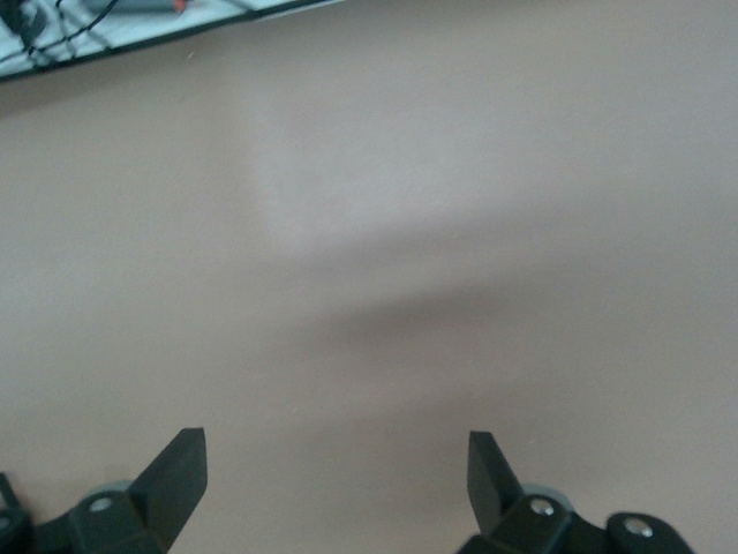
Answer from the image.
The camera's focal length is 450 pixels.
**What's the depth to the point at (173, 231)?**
Relative to the camera, the point at (173, 231) sits at a depth of 49 centimeters.

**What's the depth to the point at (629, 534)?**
Relative to the camera, the point at (629, 534) sits at a depth of 9 centimeters.

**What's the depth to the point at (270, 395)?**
Relative to the camera, the point at (270, 395) sits at a depth of 51 centimeters.

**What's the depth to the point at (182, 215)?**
Relative to the camera, the point at (182, 215) sits at a depth of 48 centimeters.

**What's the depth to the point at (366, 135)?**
Relative to the camera, the point at (366, 135) sits at a depth of 46 centimeters.

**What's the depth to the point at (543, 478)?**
Relative to the camera, the point at (543, 478) sits at a depth of 51 centimeters.

